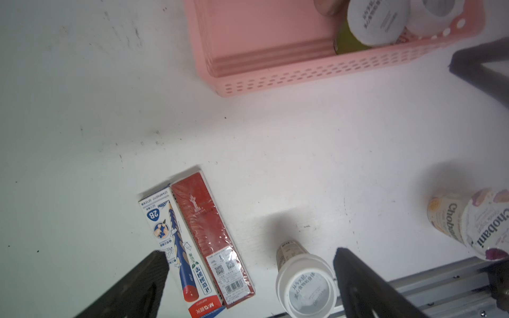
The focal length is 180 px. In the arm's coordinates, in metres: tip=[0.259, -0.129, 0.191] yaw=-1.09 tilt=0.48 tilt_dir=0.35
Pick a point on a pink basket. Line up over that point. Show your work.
Pink basket: pixel (262, 43)
Where the gripper would land: (243, 192)
Error right in the image ≈ 0.029 m
Error up in the image ≈ 0.214 m
Image right, in the arm's axes = (cos(yaw), sin(yaw)) = (cos(-1.09), sin(-1.09)) = (0.462, -0.887)
Image up, in the arm's axes = (-sin(yaw), cos(yaw)) = (0.887, 0.462)
Move = error right × image right + error up × image up = 0.029 × (0.462, -0.887) + 0.214 × (0.887, 0.462) = (0.203, 0.073) m
Target = tip + move = (0.259, -0.129) + (0.203, 0.073) = (0.462, -0.056) m
Length of the move = √(0.203² + 0.073²) = 0.216 m
Lined up already (within 0.02 m)? 0.216 ≥ 0.02, so no
